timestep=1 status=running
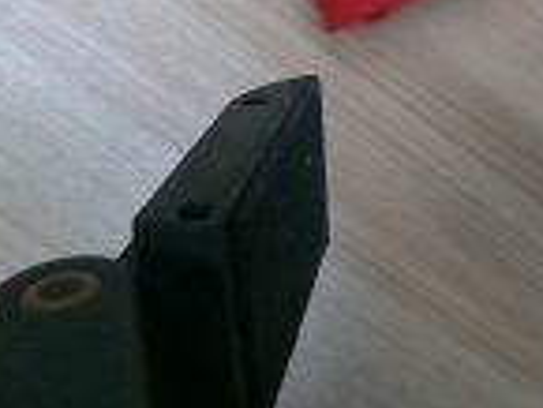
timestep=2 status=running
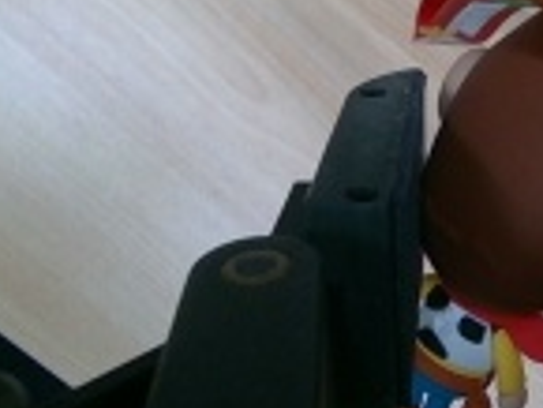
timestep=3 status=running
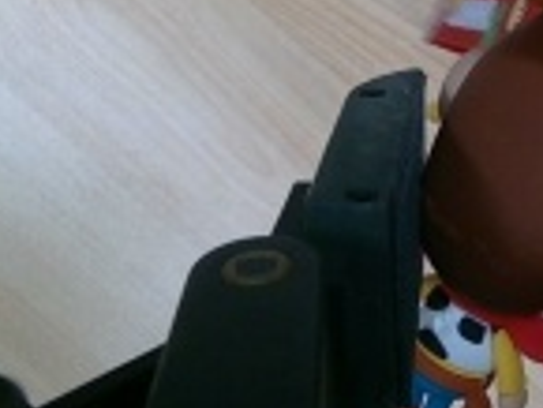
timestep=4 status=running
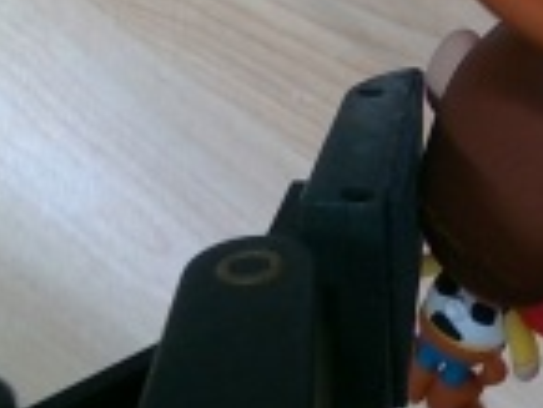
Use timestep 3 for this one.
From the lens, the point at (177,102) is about 345 mm away.
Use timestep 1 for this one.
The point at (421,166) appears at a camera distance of 132 mm.
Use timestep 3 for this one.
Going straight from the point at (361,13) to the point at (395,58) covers 23 mm.
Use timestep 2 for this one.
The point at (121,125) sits 327 mm from the camera.
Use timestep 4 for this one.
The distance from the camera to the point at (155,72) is 265 mm.
